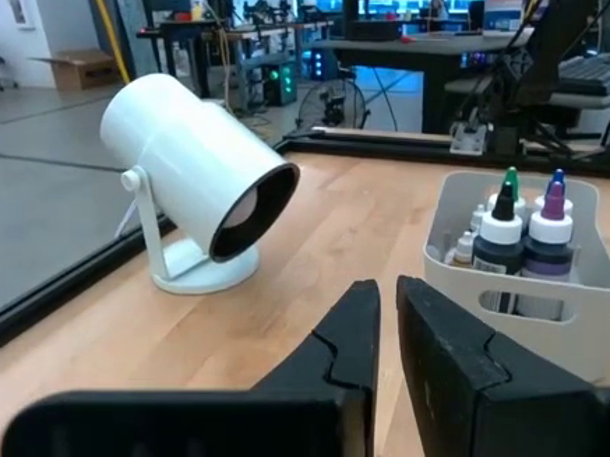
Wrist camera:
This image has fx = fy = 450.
Prompt: how far left-right is the large white cylinder near (224, 182) relative to the hand
Response: 104 mm left

Prompt: if the hand moves 160 mm straight ahead, does it still fall short of the large white cylinder near (224, 182)
Response: yes

